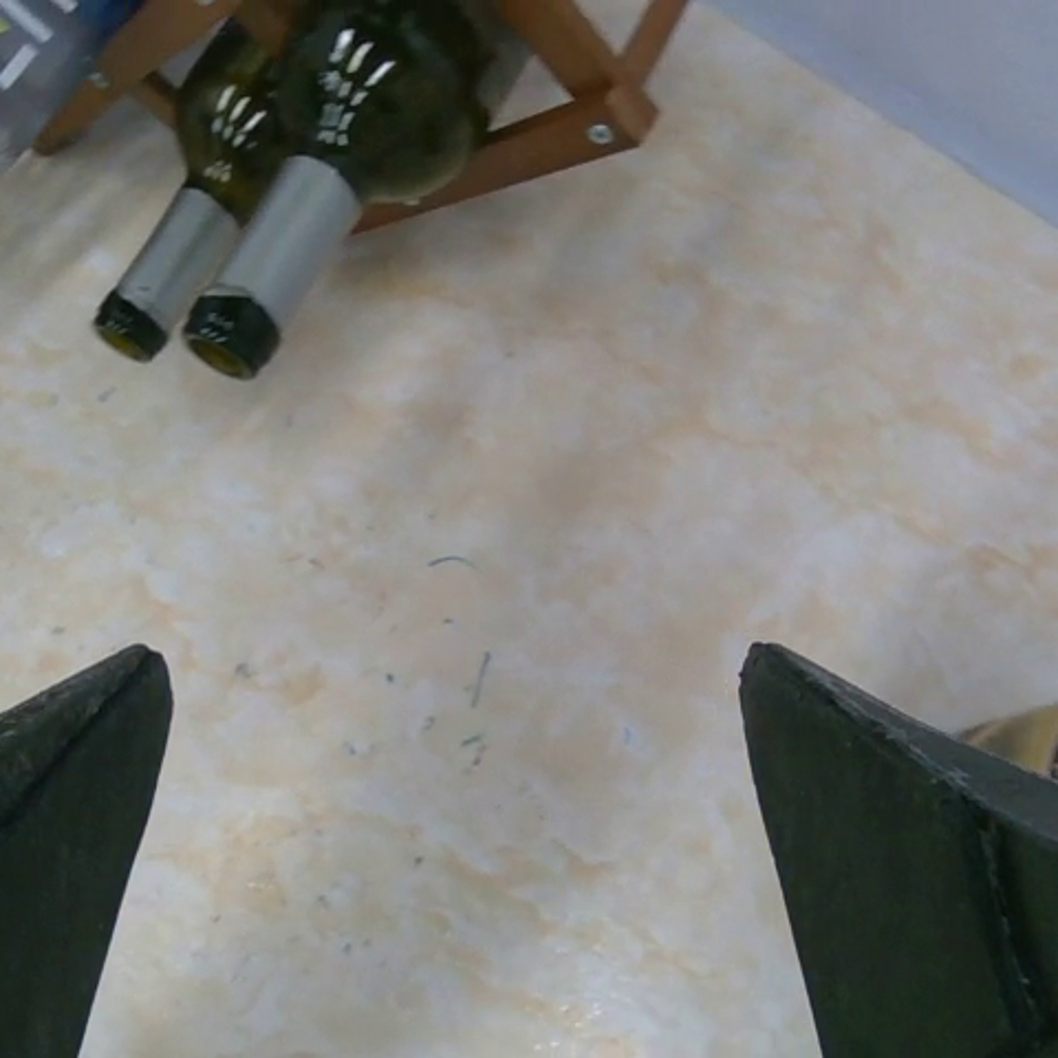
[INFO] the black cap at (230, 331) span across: 2.7 centimetres
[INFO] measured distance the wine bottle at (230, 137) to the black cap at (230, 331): 14.8 centimetres
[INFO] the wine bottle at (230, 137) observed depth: 39.1 centimetres
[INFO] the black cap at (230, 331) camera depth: 28.7 centimetres
